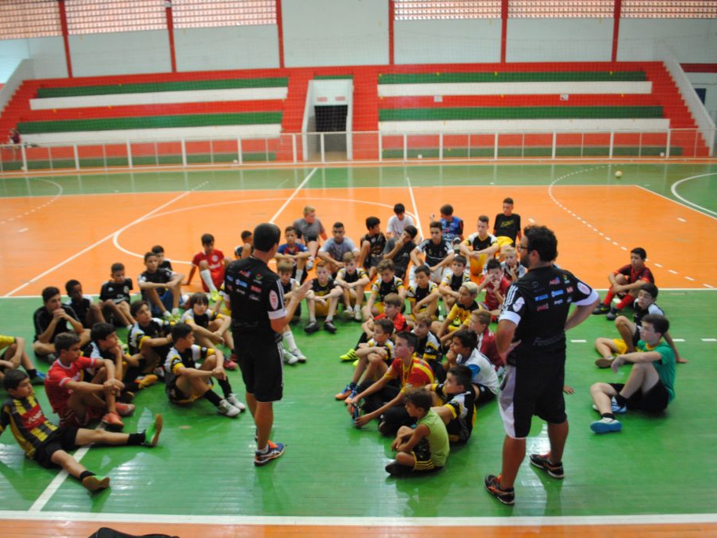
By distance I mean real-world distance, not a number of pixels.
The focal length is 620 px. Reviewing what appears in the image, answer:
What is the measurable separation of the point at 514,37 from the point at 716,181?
17.5 metres

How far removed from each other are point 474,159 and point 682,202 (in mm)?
13261

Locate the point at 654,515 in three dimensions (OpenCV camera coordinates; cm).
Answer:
(250, 208, 528)

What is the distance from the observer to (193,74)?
37.6 metres

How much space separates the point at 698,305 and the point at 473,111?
25.6 meters

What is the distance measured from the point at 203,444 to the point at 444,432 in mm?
2559

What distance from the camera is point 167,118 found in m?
34.5

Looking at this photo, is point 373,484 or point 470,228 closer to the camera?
point 373,484

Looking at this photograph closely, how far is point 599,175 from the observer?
2607 cm

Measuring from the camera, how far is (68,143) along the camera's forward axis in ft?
108

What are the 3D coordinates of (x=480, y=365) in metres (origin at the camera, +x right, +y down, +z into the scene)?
(1.38, 1.09, 7.04)

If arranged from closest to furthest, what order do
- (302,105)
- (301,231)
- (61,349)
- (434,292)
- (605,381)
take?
(61,349)
(605,381)
(434,292)
(301,231)
(302,105)

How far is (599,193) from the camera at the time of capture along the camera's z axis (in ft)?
71.1

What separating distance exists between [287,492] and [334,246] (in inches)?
238

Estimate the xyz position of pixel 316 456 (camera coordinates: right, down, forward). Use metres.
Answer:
(-0.42, 1.91, 6.27)

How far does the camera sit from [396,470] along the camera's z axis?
5.83 meters

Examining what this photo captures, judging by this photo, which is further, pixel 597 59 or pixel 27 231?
pixel 597 59

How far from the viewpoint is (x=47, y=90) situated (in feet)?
120

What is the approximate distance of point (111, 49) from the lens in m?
37.8

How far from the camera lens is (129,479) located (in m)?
5.92

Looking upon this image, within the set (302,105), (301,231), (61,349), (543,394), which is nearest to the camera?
(543,394)

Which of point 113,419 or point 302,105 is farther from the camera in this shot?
point 302,105

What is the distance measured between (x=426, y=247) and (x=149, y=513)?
22.6 feet
